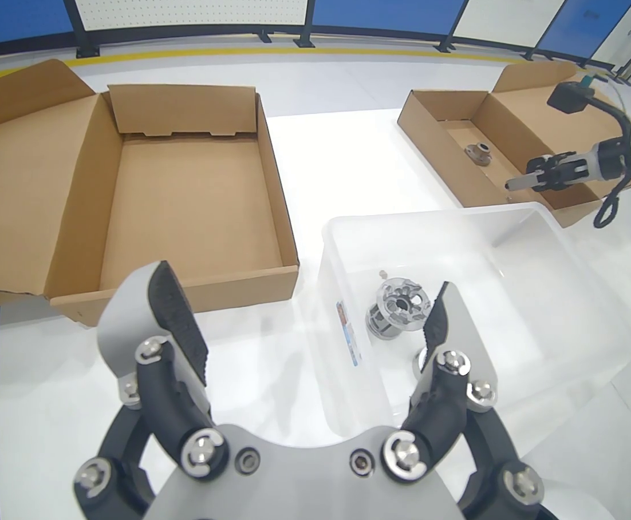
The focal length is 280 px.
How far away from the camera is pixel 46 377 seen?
0.736ft

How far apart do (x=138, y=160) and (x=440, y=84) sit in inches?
76.67

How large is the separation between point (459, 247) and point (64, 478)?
19.84 inches

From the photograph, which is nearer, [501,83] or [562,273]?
[562,273]

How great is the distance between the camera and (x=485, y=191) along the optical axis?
0.420m

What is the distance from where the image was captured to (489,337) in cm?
35.0

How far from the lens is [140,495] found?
0.203 ft

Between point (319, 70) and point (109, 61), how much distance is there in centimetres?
107.1

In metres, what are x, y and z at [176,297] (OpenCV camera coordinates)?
(-0.053, 0.014, 0.100)

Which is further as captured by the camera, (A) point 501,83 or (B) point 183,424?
(A) point 501,83

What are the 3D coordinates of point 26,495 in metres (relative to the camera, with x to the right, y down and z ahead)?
(-0.245, 0.201, 0.177)

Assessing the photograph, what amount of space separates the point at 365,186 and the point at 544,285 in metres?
0.270

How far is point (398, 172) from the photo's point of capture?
0.474m

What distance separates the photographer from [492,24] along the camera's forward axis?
2.117 metres

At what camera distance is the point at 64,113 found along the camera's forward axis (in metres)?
0.317

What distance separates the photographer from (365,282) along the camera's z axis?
1.151 ft

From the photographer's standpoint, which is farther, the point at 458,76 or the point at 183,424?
the point at 458,76
